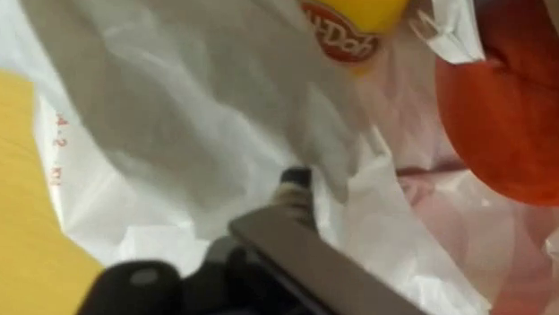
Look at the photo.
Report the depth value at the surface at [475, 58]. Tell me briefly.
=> The depth of the surface at [475, 58] is 8.3 inches.
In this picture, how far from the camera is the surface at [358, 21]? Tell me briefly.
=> The camera is separated from the surface at [358, 21] by 8.9 inches.
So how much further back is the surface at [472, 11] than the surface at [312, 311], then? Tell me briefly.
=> Depth-wise, the surface at [472, 11] exceeds the surface at [312, 311] by 4.4 inches.
